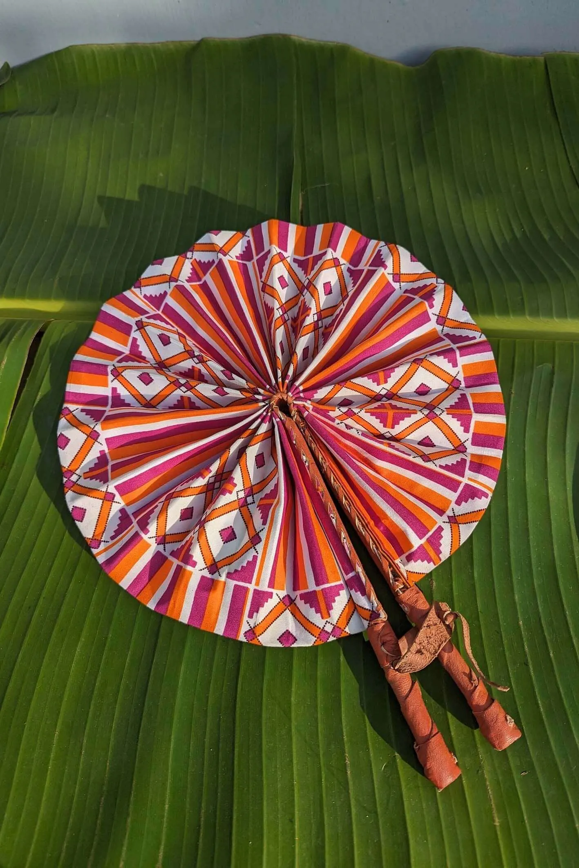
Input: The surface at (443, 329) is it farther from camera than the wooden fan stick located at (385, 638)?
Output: yes
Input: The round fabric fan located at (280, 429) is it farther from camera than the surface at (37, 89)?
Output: no
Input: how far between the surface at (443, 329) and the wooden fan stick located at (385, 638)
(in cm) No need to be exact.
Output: Close to 19 cm.
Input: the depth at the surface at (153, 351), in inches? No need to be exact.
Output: That's 16 in.
